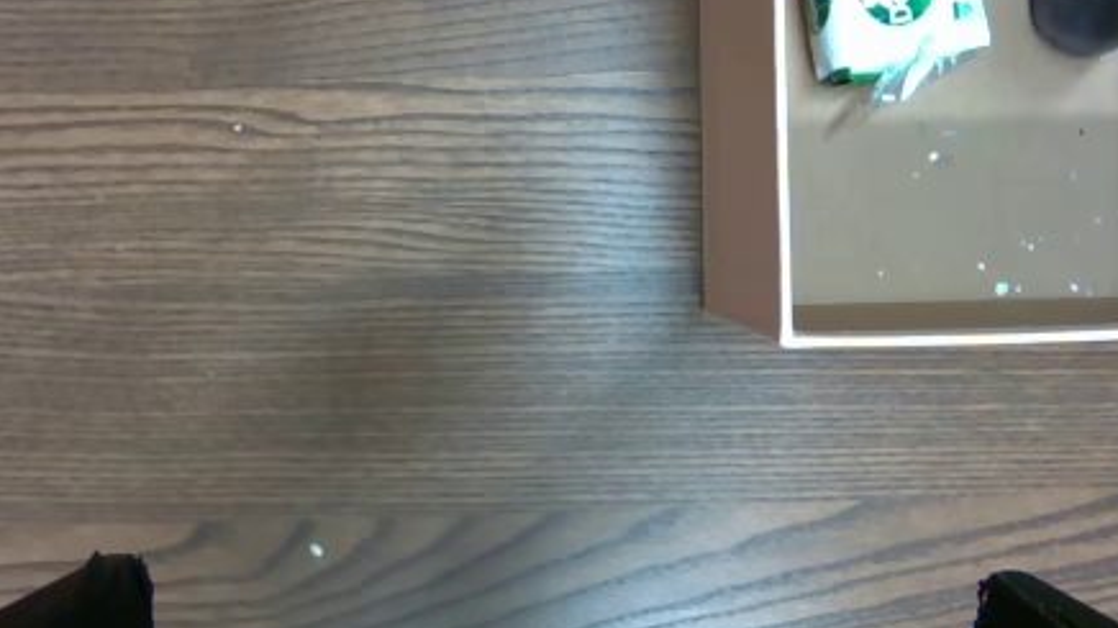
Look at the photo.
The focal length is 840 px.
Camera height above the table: 12 inches.
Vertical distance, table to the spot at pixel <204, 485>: 0 inches.
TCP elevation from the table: 9 inches.
